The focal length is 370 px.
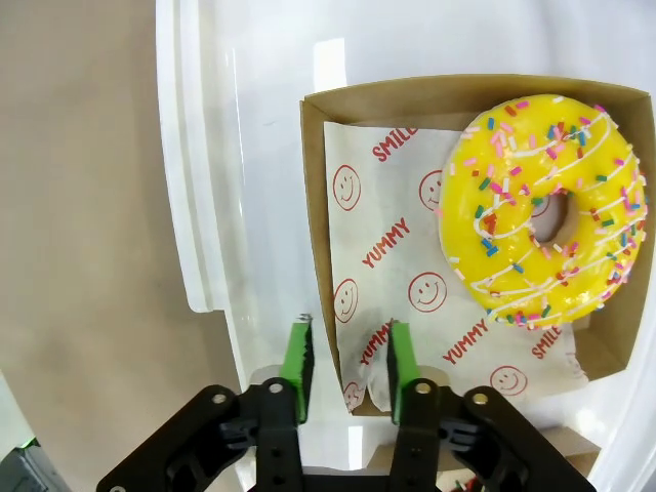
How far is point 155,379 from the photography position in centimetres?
20.9

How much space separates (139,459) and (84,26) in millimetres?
213

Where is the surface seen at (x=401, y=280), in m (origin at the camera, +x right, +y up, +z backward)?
(0.032, -0.011, -0.161)

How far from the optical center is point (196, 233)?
14.4 cm

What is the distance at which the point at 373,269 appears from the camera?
159mm

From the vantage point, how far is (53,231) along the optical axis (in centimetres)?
18.7

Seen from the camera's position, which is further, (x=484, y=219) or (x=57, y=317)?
(x=57, y=317)

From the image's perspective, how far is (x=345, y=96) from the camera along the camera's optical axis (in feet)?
0.391

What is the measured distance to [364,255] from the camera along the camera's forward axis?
0.513 ft

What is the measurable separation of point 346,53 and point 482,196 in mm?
78

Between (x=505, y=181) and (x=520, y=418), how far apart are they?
0.076 metres

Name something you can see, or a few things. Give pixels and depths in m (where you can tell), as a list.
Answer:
- yellow sprinkled donut [542,209]
- cardboard tray [452,91]: 0.118 m

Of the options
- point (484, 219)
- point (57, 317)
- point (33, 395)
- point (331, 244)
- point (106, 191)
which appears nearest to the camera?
point (484, 219)

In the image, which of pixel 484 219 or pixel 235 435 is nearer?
pixel 235 435

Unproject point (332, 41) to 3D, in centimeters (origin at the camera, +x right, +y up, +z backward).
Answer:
(0.2, 8.6, -13.4)

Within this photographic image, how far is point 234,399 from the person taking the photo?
0.101 metres

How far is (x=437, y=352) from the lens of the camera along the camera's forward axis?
0.164m

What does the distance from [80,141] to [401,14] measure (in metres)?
0.176
